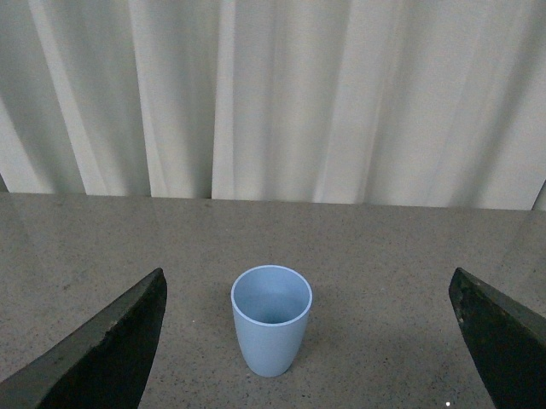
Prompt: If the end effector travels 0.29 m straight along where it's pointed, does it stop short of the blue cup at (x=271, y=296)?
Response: no

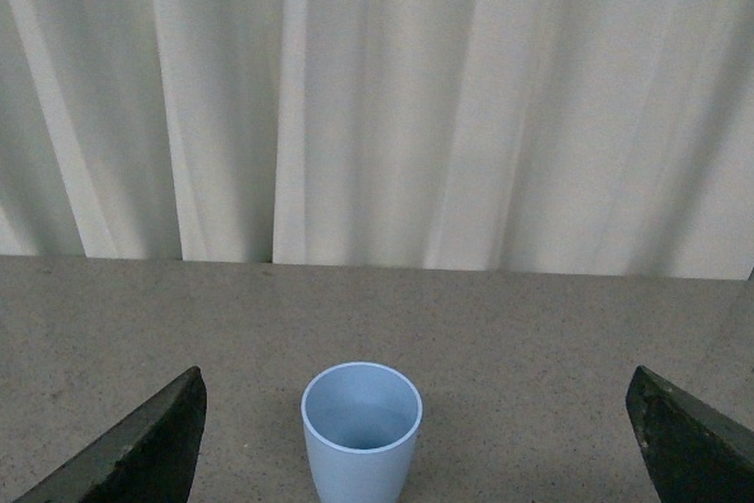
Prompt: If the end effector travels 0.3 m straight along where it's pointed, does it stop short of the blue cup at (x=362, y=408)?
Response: no

